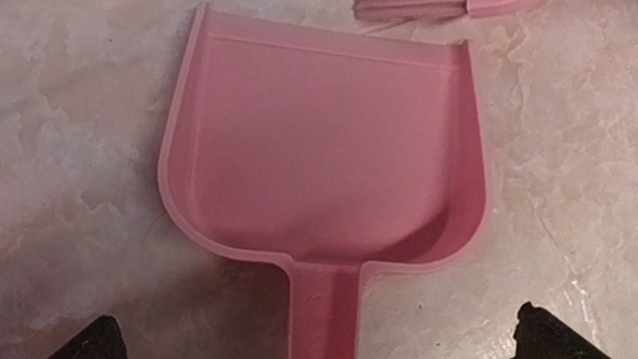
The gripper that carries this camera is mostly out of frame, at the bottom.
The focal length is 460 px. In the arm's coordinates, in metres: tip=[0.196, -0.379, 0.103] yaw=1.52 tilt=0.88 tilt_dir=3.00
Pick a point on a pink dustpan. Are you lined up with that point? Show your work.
Pink dustpan: pixel (321, 156)
Spot straight below the gripper: (299, 330)
Error right in the picture ~ 0.012 m
Error up in the picture ~ 0.078 m
Picture right, in the arm's axes = (cos(yaw), sin(yaw)) = (cos(1.52), sin(1.52)) = (0.051, 0.999)
Picture up, in the arm's axes = (-sin(yaw), cos(yaw)) = (-0.999, 0.051)
Move = error right * picture right + error up * picture up = 0.012 * (0.051, 0.999) + 0.078 * (-0.999, 0.051) = (-0.077, 0.016) m
New position = tip + move = (0.196, -0.379) + (-0.077, 0.016) = (0.119, -0.363) m
Length of the move = sqrt((-0.077)**2 + 0.016**2) = 0.079 m
Lined up (within 0.02 m)? 0.079 >= 0.02, so no
